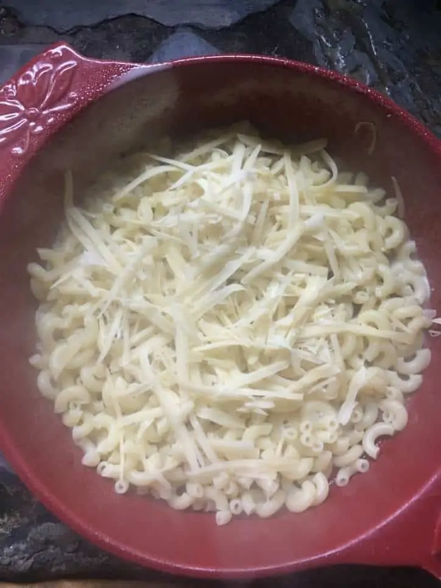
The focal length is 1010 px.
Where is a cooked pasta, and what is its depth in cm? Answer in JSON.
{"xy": [232, 325], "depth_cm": 53.9}
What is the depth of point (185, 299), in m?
0.543
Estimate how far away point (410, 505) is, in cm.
50.7
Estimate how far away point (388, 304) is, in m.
0.564
